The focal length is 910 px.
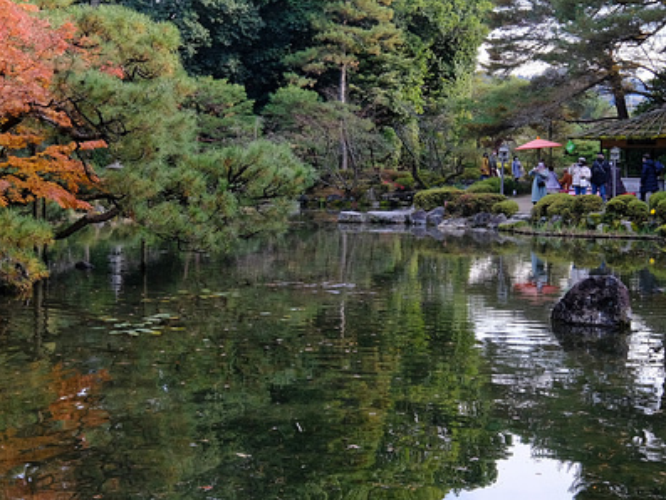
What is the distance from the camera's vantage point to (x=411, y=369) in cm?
734

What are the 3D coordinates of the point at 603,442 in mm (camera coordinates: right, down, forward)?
(1551, 1115, 5539)

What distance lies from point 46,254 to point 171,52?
15.8ft

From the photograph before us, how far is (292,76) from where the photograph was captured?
33.2m

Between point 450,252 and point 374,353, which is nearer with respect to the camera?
point 374,353

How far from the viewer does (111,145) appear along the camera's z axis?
11.8 m

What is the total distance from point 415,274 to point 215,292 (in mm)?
3637

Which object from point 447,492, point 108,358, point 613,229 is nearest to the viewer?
point 447,492

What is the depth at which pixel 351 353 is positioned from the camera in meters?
7.92

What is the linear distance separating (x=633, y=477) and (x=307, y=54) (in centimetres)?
2975

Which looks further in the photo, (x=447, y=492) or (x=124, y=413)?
(x=124, y=413)

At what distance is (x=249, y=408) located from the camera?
6060 mm

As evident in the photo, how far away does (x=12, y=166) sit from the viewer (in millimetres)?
12190

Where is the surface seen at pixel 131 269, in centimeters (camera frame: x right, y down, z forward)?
(-332, 32, 1478)

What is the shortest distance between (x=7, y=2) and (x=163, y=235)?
378 centimetres

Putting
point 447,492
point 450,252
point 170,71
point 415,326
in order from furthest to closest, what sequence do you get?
point 450,252 > point 170,71 > point 415,326 > point 447,492

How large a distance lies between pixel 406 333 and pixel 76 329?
3247 millimetres

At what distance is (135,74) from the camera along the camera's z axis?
43.4ft

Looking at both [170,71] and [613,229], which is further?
[613,229]

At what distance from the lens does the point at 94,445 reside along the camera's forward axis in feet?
16.7

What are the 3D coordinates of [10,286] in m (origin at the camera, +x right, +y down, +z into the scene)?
(-4.12, 0.47, 11.30)

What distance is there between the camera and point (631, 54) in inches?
1141

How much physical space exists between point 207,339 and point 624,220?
1587cm
